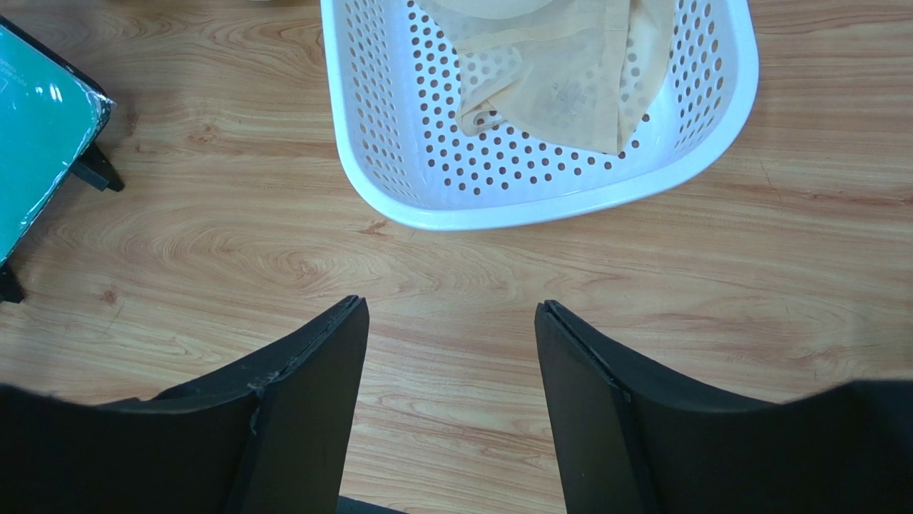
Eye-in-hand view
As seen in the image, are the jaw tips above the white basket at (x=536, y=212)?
nope
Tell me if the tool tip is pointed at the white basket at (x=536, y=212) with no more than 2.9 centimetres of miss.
nope
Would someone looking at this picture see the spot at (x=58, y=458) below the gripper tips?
yep
